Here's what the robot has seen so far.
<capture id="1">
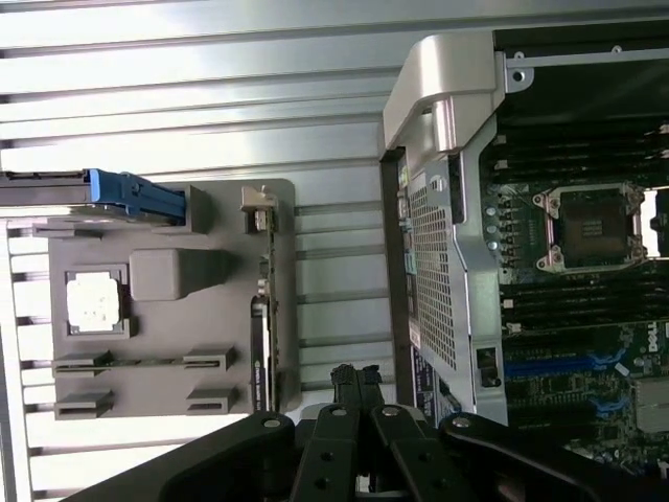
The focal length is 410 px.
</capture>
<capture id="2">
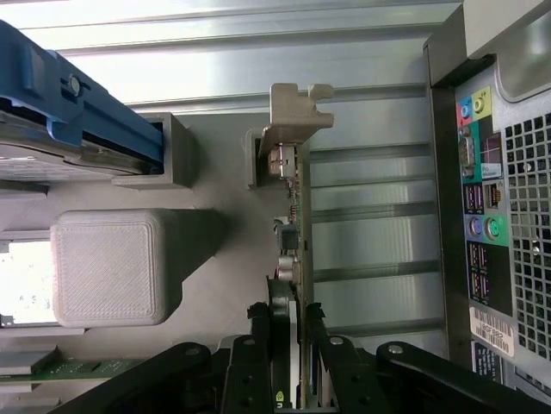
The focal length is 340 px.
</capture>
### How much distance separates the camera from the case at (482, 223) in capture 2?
About 19.3 centimetres

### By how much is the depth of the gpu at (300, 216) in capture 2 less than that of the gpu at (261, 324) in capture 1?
13.8 centimetres

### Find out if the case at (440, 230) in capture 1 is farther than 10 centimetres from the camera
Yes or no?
Yes

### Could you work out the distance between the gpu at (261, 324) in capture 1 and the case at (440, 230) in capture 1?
About 13.9 centimetres

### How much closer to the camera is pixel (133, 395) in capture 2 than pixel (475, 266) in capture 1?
12.5 centimetres

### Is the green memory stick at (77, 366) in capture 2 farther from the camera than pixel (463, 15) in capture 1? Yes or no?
No

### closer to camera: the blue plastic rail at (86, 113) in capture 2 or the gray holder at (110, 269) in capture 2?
The gray holder

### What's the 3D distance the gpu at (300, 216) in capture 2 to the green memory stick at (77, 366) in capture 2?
About 17.2 centimetres

